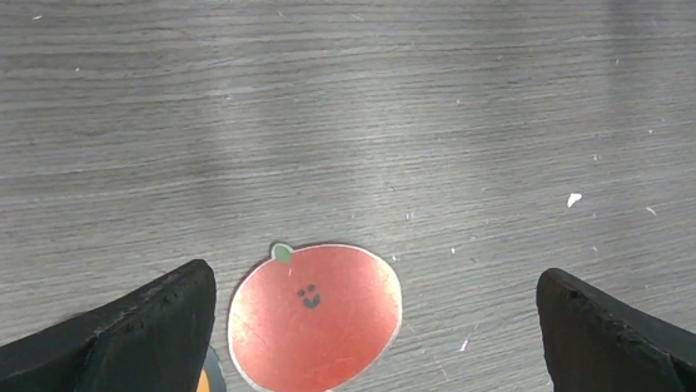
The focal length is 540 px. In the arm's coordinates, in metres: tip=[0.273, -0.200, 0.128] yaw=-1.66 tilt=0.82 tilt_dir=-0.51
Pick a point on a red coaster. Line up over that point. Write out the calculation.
Red coaster: at (314, 316)
Going straight down, the gripper lands at: (278, 218)
Gap right in the picture ≈ 0.018 m
Gap up in the picture ≈ -0.051 m
Picture right, in the arm's axes = (cos(yaw), sin(yaw)) = (cos(-1.66), sin(-1.66)) = (-0.089, -0.996)
Picture up, in the arm's axes = (-sin(yaw), cos(yaw)) = (0.996, -0.089)
Move = gap right * picture right + gap up * picture up = 0.018 * (-0.089, -0.996) + (-0.051) * (0.996, -0.089) = (-0.052, -0.013) m
New position = tip + move = (0.273, -0.200) + (-0.052, -0.013) = (0.221, -0.213) m
Length of the move = sqrt((-0.052)^2 + (-0.013)^2) = 0.054 m
Lined up before moving (within 0.02 m)? 0.054 >= 0.02, so no
